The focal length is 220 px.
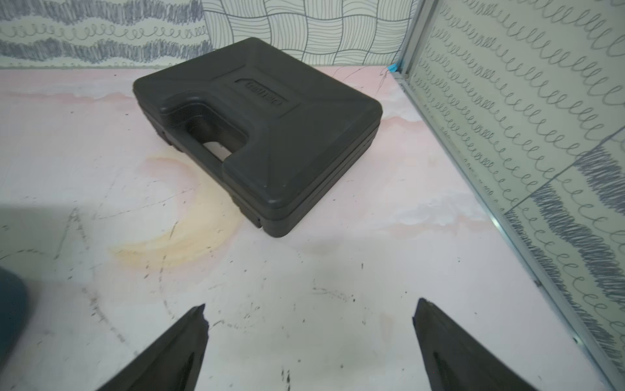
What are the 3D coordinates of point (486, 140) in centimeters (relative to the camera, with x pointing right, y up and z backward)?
(26.9, 7.2, -33.2)

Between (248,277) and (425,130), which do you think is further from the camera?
(425,130)

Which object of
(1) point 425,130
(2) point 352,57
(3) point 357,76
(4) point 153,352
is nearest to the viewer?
(4) point 153,352

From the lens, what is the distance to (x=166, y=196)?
0.773ft

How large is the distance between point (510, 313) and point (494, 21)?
347mm

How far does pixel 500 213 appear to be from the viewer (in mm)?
291

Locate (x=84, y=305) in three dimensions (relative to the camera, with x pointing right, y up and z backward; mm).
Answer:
(-179, -85, -174)

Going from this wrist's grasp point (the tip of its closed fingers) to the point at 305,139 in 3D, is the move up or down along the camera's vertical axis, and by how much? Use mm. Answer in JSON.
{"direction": "up", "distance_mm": 97}

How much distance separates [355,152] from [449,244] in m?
0.134

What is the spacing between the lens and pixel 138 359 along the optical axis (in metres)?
0.065

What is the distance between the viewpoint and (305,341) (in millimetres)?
170

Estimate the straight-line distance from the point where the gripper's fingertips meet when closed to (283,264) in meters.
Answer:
0.112

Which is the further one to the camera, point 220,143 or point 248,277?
point 220,143

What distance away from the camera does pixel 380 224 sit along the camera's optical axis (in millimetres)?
236

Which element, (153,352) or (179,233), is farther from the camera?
(179,233)

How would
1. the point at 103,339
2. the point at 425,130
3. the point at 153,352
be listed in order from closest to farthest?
the point at 153,352 < the point at 103,339 < the point at 425,130

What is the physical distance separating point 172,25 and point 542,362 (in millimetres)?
593

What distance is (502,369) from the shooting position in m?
0.060

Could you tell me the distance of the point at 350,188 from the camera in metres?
0.260

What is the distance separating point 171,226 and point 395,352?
225 mm

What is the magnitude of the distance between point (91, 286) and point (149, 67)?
0.361 m

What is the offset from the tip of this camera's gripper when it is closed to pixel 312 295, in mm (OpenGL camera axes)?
(2, -33, -95)

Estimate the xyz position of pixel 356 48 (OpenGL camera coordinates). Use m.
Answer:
(0.096, 0.268, -0.441)

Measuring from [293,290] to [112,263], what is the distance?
0.162 m

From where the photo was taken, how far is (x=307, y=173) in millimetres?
186

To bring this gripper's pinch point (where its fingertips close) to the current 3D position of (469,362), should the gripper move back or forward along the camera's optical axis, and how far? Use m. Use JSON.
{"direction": "back", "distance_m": 0.030}

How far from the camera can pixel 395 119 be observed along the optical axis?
34.6cm
